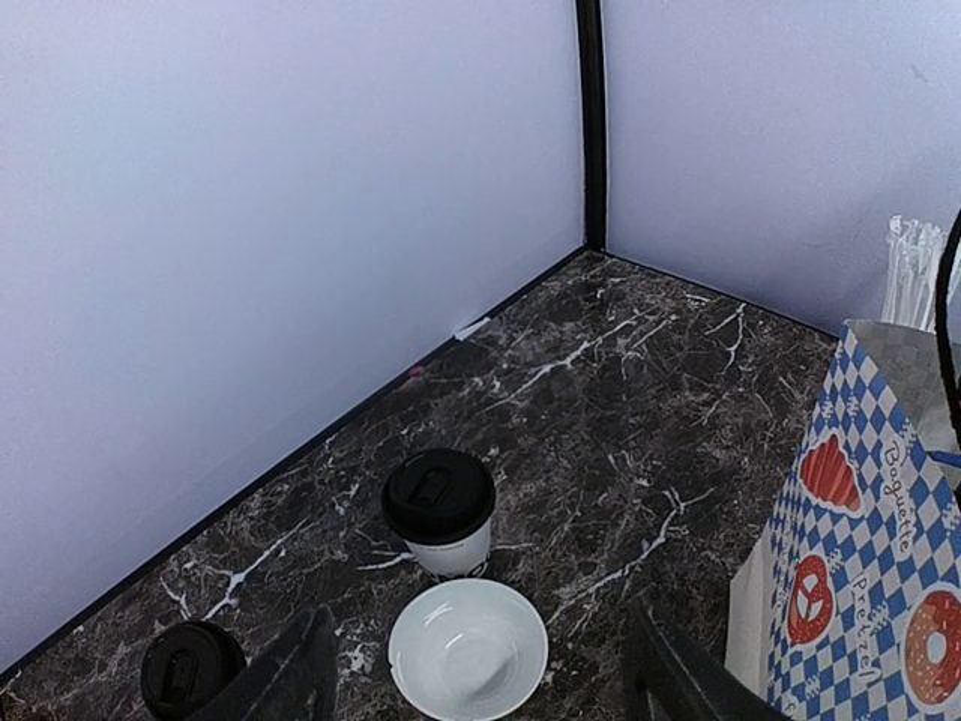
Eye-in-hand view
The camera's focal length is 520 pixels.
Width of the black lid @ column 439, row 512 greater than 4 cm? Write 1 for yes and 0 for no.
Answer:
1
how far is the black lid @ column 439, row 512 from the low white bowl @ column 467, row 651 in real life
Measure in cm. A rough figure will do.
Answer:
13 cm.
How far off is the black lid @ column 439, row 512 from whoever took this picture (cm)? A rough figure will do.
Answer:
36 cm.
